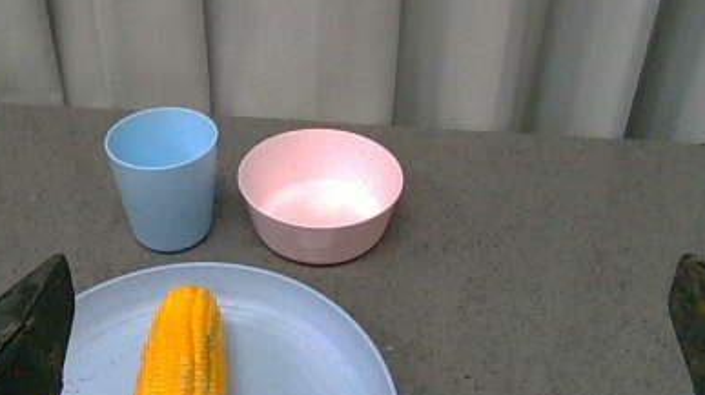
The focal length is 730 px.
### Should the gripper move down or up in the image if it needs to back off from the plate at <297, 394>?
up

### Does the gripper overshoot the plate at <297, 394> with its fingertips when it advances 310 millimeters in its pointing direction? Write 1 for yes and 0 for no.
1

